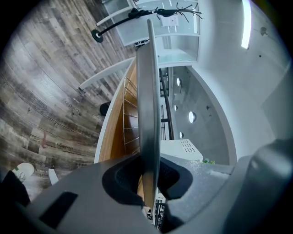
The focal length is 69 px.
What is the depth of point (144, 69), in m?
0.06
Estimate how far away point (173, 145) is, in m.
0.45
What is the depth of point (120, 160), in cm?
7.5
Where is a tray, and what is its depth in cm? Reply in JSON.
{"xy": [148, 91], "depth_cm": 6.4}
